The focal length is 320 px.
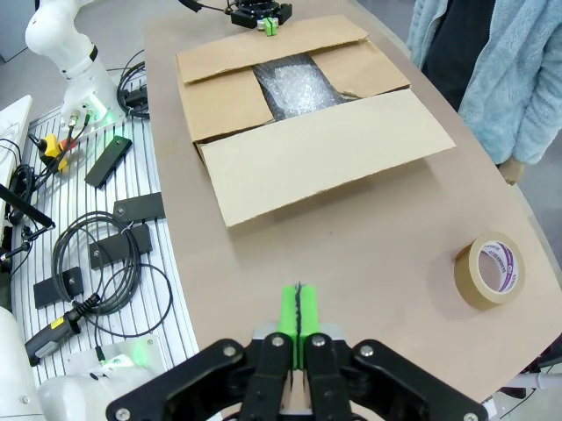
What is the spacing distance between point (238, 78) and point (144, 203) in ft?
1.139

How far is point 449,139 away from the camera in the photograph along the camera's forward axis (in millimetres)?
404

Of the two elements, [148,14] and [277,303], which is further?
[148,14]

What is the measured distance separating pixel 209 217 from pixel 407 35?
241.8 cm

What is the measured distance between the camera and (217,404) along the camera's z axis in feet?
0.319

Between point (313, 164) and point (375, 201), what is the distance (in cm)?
14.1

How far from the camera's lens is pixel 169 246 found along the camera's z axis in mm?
614

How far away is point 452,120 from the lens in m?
0.547

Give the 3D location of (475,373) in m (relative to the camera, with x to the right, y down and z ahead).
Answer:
(0.286, 0.227, 0.359)

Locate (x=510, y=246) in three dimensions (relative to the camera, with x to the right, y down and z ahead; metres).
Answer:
(0.351, 0.041, 0.388)

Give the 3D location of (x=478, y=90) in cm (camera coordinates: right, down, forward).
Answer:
(41.2, -26.9, 52.5)

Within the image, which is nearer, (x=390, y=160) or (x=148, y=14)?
(x=390, y=160)

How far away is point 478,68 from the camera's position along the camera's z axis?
19.51 inches

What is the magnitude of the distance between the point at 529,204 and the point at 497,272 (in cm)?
147.7

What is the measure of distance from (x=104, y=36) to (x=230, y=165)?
2993mm

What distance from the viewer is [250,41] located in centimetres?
50.2

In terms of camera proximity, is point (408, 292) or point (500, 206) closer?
point (408, 292)

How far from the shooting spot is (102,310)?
1.794 ft

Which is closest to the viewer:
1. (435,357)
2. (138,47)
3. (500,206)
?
(435,357)

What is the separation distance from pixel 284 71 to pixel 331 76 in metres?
0.076

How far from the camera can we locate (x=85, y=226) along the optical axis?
640 millimetres

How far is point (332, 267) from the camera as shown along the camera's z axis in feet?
1.438

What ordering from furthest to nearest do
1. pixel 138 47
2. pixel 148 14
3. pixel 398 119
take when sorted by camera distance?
pixel 148 14 > pixel 138 47 > pixel 398 119
